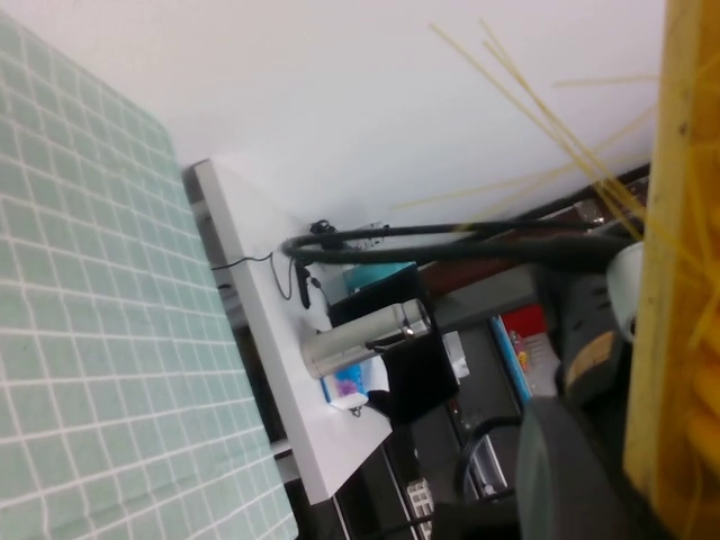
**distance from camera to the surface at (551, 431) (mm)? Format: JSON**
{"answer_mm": 98}

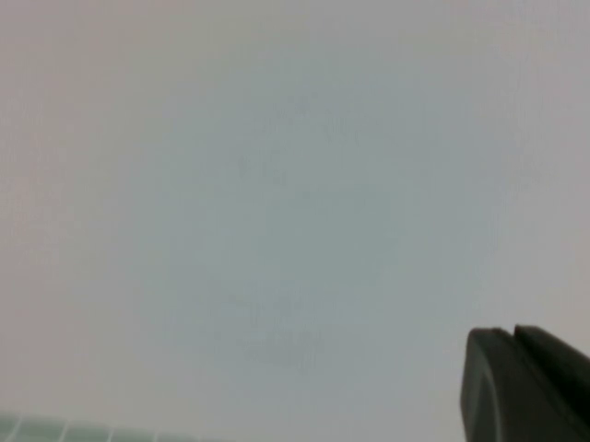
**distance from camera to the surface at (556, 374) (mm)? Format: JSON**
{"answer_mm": 92}

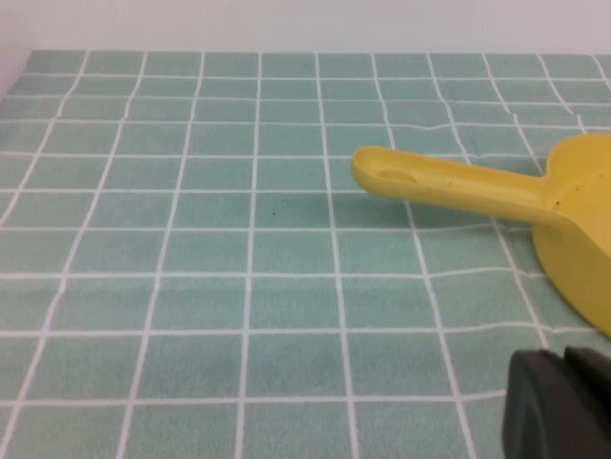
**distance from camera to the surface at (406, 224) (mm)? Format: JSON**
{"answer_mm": 409}

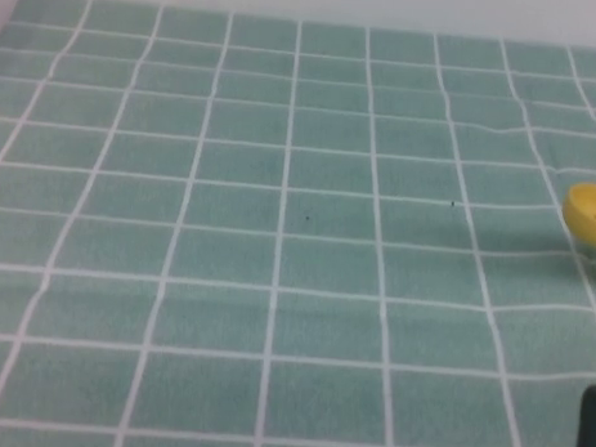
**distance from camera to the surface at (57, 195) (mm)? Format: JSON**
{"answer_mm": 411}

